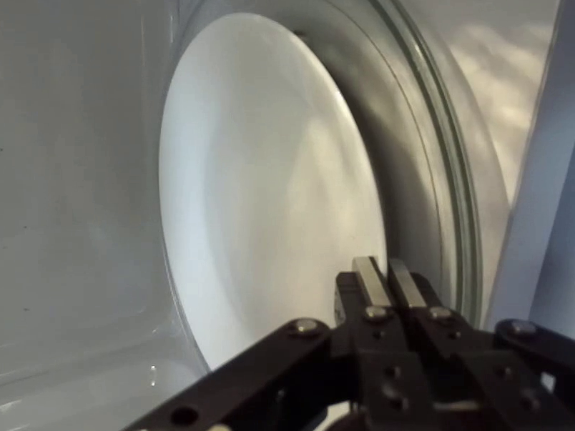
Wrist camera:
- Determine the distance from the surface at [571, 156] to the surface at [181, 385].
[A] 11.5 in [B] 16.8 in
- [A]
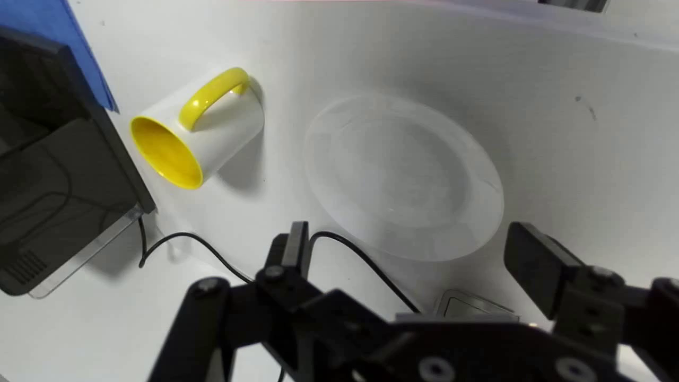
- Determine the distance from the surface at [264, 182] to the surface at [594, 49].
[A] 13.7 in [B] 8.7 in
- [A]
